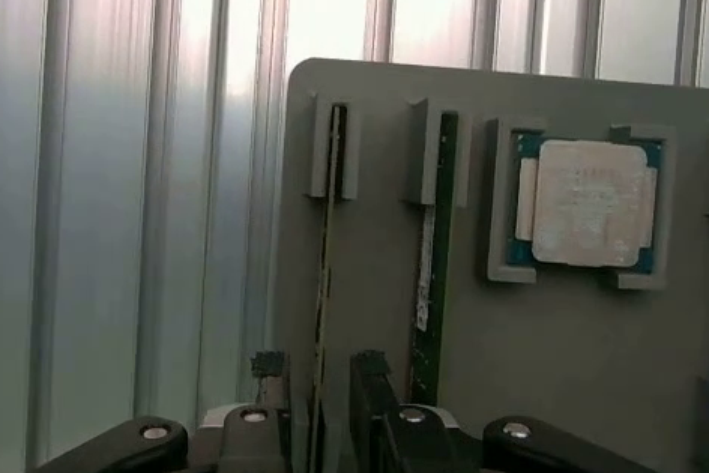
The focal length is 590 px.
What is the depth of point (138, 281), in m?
0.220
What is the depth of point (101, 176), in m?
0.220
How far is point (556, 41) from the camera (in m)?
0.223
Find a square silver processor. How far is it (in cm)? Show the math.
Pixel: (589, 216)
Edges: (586, 266), (598, 141)
Apparent span = √((598 - 586)² + (266 - 141)²) = 126 px
Real span ≈ 4.4 cm
Distance from the camera = focal length · real span / apparent span = 590 · 4.4 / 126 = 20.6 cm
